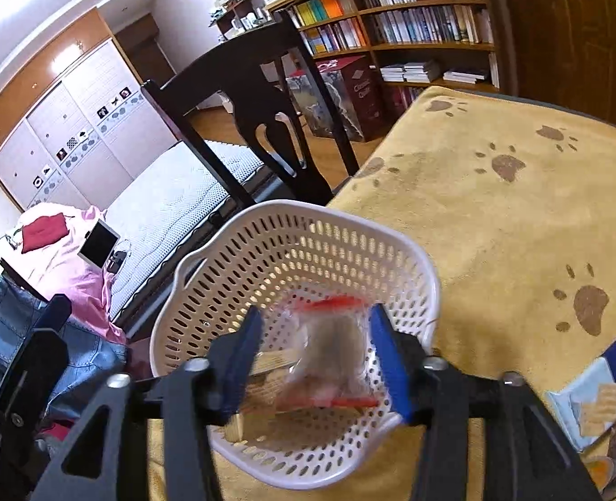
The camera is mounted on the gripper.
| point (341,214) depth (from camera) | 7.3 inches |
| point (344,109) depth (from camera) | 62.7 inches |
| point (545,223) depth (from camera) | 7.1 inches |
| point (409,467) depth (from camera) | 5.2 inches |
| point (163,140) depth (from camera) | 126.3 inches |
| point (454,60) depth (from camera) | 45.6 inches |
